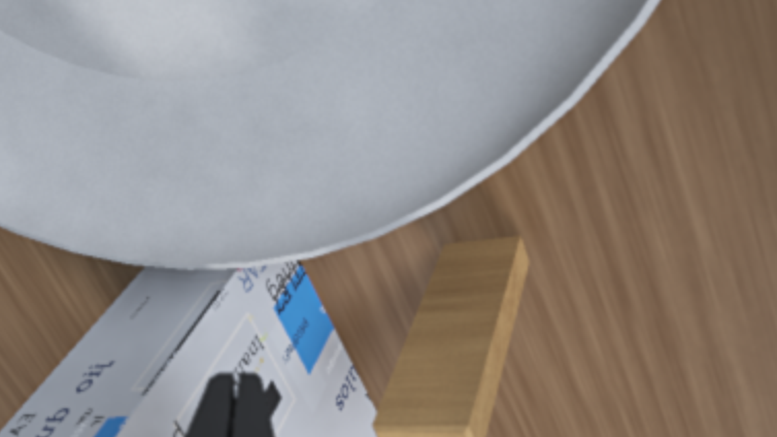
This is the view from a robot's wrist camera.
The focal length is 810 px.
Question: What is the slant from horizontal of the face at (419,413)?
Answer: About 90°.

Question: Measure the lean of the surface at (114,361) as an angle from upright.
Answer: About 0°.

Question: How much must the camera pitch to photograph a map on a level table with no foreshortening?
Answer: About 38°.

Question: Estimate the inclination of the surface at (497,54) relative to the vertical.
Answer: About 57°.

